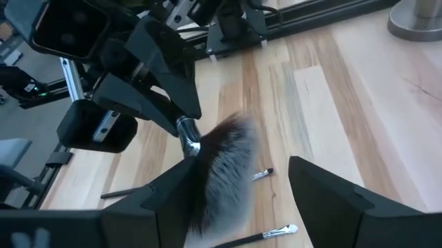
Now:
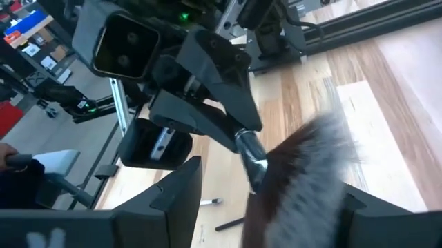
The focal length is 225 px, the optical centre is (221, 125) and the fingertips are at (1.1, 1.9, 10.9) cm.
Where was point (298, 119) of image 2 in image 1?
[256, 102]
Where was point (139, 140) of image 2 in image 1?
[82, 121]
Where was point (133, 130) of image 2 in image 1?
[75, 111]
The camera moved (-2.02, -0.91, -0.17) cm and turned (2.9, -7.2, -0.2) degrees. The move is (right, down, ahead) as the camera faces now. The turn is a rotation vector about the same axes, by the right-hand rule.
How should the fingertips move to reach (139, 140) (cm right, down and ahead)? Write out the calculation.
Same point in image 1: (82, 121)
Lens distortion: small, but there's too little parallax to triangulate reliably
Estimated depth ≈ 19.9 cm
Right of the camera = (x − centre x) × depth / focal length = (139 − 221) × 19.9 / 225 = -7.3 cm
Down from the camera = (y − centre y) × depth / focal length = (140 − 125) × 19.9 / 225 = 1.3 cm
From the fingertips = (right, down, depth) − fingertips = (-7.3, 1.3, 19.9) − (1.1, 1.9, 10.9) = (-8.4, -0.6, 9.0) cm
Would closing now pinch that exact spot? no
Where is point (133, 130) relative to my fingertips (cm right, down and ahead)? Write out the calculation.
Same point in image 1: (75, 111)
Lens distortion: small, but there's too little parallax to triangulate reliably
Estimated depth ≈ 19.9 cm
Right of the camera = (x − centre x) × depth / focal length = (133 − 221) × 19.9 / 225 = -7.8 cm
Down from the camera = (y − centre y) × depth / focal length = (130 − 125) × 19.9 / 225 = 0.4 cm
From the fingertips = (right, down, depth) − fingertips = (-7.8, 0.4, 19.9) − (1.1, 1.9, 10.9) = (-8.9, -1.5, 9.0) cm
Would closing now pinch that exact spot? no
